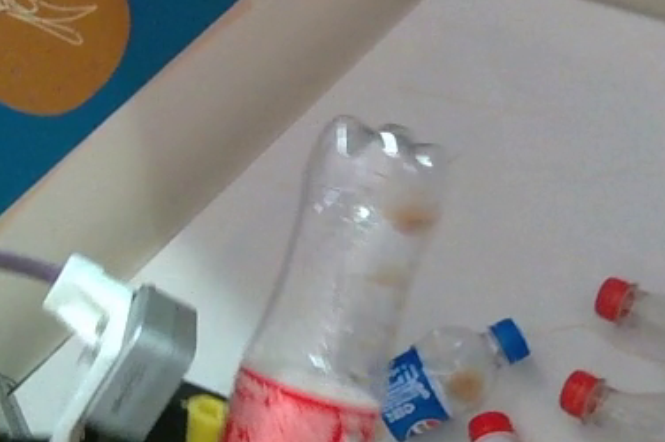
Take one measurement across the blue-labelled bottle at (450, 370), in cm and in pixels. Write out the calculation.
Physical span ~ 6.0 cm
Opposite edges: (433, 331), (469, 412)
Apparent span = sqrt((469 - 433)**2 + (412 - 331)**2) = 89 px
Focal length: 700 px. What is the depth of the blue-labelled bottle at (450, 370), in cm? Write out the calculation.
Depth = focal length * physical span / apparent span = 700 * 6.0 / 89 = 47.2 cm
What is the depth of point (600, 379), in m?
0.444
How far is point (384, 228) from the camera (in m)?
0.291
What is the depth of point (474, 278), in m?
0.573
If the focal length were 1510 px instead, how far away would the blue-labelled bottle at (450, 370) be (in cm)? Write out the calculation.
Depth = focal length * physical span / apparent span = 1510 * 6.0 / 89 = 101.8 cm
